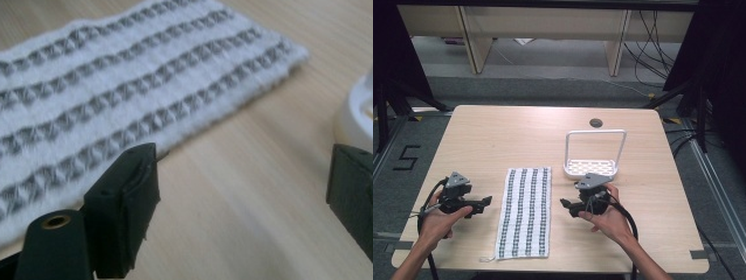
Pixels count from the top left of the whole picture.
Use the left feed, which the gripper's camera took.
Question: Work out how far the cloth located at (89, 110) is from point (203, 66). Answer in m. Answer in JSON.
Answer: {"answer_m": 0.085}

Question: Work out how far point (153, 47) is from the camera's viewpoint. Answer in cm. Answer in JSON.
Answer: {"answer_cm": 22.4}

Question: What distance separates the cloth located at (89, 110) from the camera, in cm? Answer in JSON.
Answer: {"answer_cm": 19.1}

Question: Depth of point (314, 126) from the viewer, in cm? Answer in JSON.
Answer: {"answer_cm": 17.5}

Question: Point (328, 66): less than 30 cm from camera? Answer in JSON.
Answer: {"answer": true}

